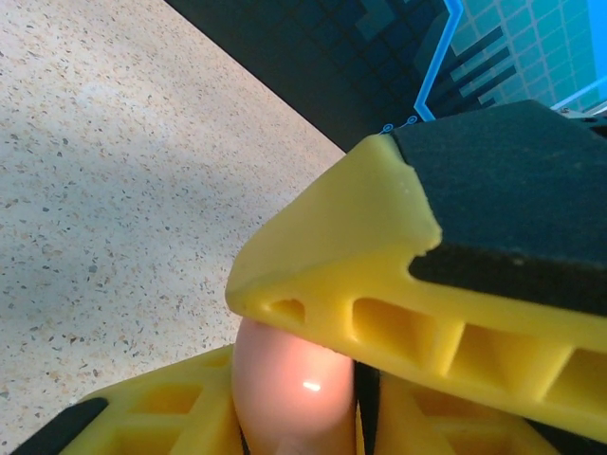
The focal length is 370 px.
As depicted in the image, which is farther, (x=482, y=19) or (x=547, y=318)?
(x=482, y=19)

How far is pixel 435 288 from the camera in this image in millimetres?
43

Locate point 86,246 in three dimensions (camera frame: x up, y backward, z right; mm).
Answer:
(-11, -201, -119)

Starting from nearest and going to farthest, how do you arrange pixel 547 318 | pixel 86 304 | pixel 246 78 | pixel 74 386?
pixel 547 318 < pixel 74 386 < pixel 86 304 < pixel 246 78

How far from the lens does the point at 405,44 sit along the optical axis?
0.517 m

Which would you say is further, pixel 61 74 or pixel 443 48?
pixel 443 48

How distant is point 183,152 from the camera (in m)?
0.307

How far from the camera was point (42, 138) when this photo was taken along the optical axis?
0.211 meters

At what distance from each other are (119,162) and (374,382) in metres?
0.236

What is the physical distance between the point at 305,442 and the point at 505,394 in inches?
1.23

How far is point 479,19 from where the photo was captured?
0.508m

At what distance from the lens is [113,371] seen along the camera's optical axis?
18.1cm

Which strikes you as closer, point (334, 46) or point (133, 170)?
point (133, 170)

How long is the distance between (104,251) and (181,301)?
2.16 inches

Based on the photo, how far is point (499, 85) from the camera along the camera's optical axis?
610mm

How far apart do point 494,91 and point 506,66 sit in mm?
46

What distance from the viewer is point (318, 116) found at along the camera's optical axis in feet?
1.943

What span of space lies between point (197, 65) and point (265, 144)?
0.110 meters

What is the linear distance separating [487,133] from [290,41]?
47.9 centimetres

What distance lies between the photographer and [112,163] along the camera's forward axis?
0.796 feet

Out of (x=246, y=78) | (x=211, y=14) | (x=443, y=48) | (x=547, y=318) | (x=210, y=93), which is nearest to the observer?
(x=547, y=318)

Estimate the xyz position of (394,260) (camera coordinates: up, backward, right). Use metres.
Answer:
(-0.004, -0.043, 0.011)

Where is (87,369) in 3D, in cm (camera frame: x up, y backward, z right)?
(-6.7, -17.2, -10.1)
